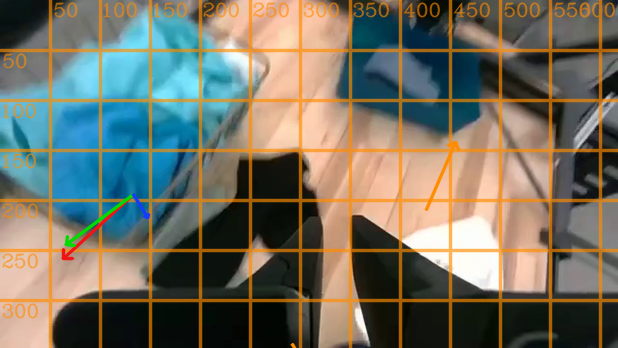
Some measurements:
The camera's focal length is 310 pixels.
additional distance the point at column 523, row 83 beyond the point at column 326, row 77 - 0.091 m
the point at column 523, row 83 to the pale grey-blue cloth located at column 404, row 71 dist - 0.305 m
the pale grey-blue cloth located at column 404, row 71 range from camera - 0.585 m
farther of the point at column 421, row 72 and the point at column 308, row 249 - the point at column 421, row 72
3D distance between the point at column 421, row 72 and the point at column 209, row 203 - 0.474 m
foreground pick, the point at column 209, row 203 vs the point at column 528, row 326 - the point at column 528, row 326
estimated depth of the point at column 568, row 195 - 0.544 m
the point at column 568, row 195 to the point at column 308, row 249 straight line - 0.651 m
